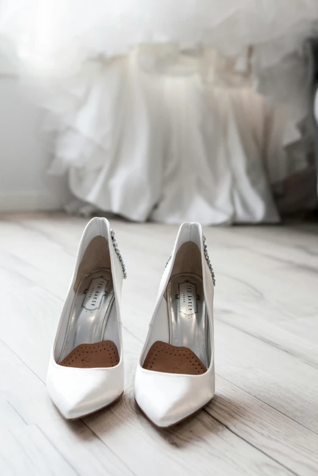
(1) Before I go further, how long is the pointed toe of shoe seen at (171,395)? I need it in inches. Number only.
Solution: 3.0
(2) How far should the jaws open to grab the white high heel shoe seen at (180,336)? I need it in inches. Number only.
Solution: 2.6
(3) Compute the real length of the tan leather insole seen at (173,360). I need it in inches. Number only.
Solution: 2.4
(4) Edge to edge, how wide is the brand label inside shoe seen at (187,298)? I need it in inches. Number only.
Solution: 0.8
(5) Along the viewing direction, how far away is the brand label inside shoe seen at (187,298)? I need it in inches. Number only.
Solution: 35.7
